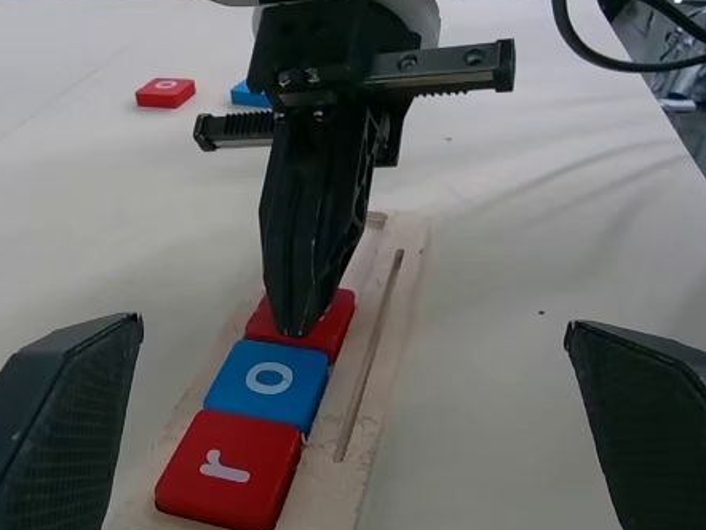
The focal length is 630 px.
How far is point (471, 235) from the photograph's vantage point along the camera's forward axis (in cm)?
26.4

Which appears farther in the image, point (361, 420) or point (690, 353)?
point (361, 420)

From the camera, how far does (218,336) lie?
0.202m

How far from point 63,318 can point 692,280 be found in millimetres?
233

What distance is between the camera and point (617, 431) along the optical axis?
3.49 inches

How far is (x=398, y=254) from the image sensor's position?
23.2cm

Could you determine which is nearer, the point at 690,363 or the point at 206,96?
the point at 690,363

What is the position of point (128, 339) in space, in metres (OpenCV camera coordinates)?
(-0.035, 0.011, 0.094)

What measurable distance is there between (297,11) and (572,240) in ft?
0.482

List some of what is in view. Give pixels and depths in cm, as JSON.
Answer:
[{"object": "red tile", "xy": [328, 326], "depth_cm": 19.2}, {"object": "tray", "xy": [360, 439], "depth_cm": 16.3}]

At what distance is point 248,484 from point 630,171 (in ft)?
0.842

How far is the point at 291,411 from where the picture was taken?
0.544 feet

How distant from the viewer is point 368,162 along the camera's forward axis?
0.205m

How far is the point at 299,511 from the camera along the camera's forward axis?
14.4 centimetres

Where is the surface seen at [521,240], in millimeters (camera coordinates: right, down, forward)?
(69, -10, 264)

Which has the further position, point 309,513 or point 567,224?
point 567,224

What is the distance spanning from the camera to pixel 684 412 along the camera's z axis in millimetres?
74

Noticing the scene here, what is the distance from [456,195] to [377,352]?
0.130 m
